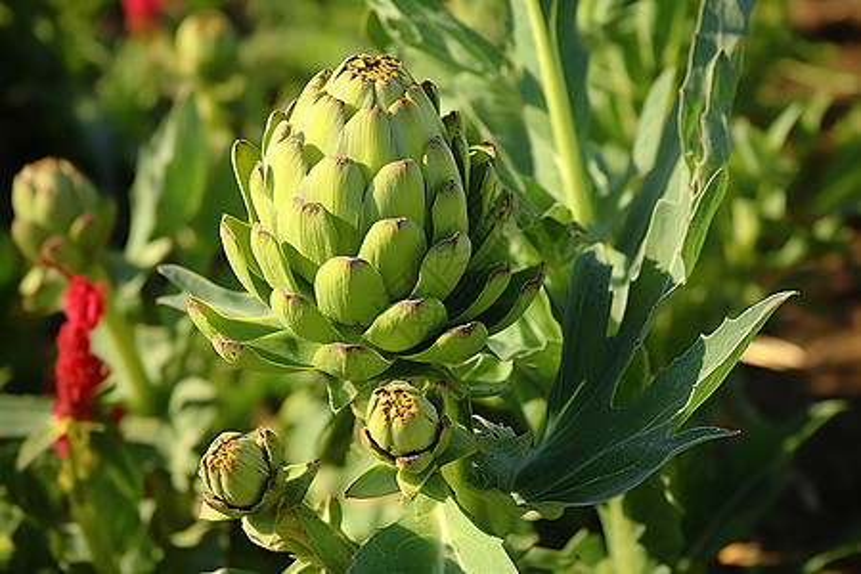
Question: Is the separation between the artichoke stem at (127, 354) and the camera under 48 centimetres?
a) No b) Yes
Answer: a) No

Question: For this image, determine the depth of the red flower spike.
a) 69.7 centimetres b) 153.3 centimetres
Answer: a) 69.7 centimetres

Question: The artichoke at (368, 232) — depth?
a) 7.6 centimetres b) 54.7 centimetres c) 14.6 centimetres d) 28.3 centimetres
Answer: b) 54.7 centimetres

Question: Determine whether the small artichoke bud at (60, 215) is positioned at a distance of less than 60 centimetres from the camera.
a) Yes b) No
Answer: b) No

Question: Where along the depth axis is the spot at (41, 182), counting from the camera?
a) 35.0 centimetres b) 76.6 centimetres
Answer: b) 76.6 centimetres

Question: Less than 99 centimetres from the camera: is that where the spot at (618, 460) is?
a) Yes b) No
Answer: a) Yes

